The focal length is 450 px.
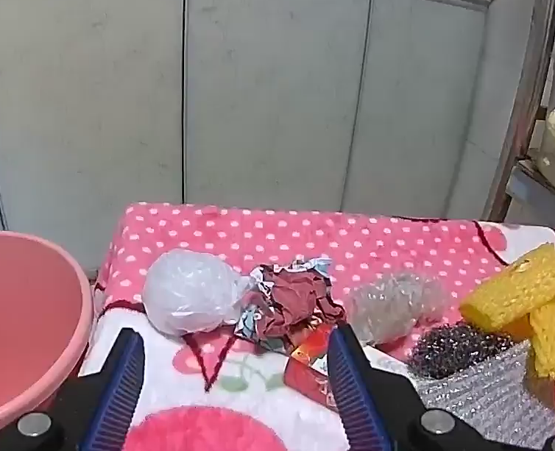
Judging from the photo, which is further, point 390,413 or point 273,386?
point 273,386

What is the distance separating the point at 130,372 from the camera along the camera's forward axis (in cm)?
10.1

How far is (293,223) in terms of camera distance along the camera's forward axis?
0.414 metres

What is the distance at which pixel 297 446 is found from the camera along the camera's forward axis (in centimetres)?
23.5

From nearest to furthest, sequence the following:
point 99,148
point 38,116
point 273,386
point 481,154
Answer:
point 273,386, point 38,116, point 99,148, point 481,154

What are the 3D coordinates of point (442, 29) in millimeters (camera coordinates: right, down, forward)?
(403, -467, 970)

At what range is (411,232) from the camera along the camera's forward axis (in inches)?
16.65

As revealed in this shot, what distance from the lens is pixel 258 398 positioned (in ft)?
0.859

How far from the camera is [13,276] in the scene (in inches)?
14.42

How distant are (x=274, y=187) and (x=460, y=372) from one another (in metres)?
0.836

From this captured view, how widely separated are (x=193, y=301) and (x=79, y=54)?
64.7cm

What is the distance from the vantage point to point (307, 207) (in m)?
1.098

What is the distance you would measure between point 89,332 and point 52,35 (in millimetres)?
636

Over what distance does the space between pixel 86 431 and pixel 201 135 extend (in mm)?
865

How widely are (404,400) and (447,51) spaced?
3.624ft

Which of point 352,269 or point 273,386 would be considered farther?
point 352,269

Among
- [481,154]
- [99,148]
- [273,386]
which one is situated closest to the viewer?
[273,386]

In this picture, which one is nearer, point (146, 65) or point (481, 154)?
point (146, 65)

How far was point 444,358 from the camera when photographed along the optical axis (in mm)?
243

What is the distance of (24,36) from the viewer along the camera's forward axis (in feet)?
2.174

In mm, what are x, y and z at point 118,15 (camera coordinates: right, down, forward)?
(-277, -376, 714)

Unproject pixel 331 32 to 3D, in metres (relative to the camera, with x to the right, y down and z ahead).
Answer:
(0.118, -0.400, 0.880)

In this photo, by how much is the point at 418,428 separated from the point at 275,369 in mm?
216
